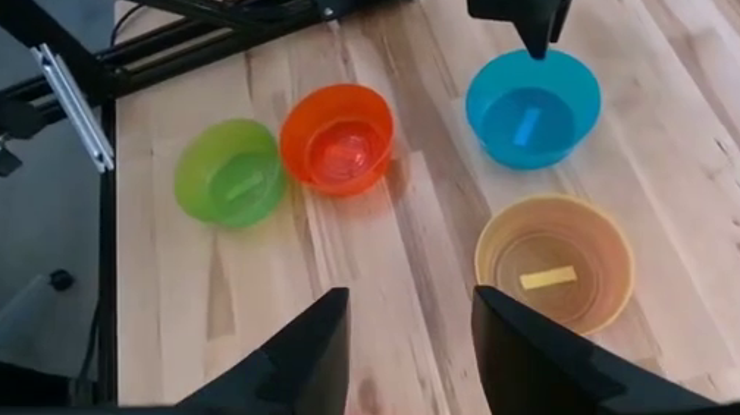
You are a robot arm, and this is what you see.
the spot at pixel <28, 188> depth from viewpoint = 72.2 in.
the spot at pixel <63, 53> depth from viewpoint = 21.9 in.
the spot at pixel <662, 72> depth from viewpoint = 18.3 in.
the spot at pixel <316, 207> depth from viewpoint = 19.5 in.
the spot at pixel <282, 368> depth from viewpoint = 2.6 in.
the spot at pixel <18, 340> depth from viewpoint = 61.4 in.
